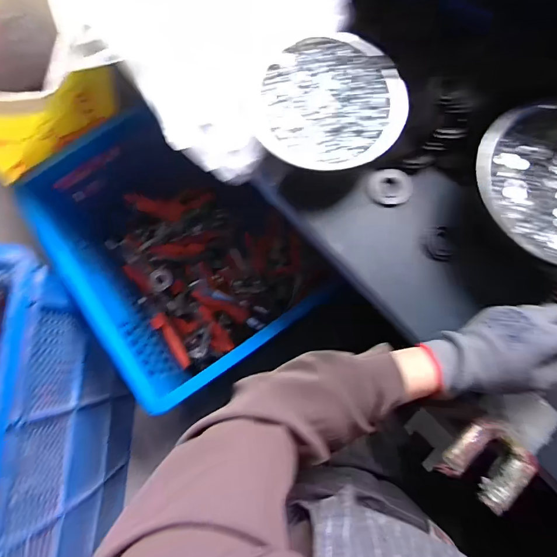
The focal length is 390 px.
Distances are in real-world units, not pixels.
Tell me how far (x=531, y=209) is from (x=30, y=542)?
0.80m

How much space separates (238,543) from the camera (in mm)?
234

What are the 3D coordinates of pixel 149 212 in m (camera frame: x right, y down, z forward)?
(-0.298, -0.153, 0.887)

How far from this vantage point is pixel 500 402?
416mm

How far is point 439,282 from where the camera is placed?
17.44 inches

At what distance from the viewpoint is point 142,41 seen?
51.7 cm

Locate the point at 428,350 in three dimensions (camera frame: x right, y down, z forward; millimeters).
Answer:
(151, 72, 386)

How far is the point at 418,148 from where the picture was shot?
45.8 cm

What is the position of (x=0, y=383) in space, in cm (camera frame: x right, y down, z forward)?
(-35.6, 13.4, 49.3)

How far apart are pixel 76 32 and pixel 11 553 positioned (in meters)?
0.71

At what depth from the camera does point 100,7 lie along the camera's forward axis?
1.688 ft

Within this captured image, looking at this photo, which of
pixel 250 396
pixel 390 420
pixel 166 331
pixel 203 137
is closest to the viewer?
pixel 250 396

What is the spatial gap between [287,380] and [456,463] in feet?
0.63

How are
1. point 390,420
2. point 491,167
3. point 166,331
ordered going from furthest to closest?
point 166,331
point 390,420
point 491,167

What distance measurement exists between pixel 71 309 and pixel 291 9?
56.4cm

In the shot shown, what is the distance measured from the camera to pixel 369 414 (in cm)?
36.1

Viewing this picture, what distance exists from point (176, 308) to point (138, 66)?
55.7 cm

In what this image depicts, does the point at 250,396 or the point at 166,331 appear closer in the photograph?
the point at 250,396

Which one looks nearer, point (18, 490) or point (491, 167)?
point (491, 167)

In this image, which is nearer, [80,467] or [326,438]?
[326,438]

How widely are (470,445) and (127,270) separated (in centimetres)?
82.1

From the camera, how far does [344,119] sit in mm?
438

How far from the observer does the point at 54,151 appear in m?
0.66
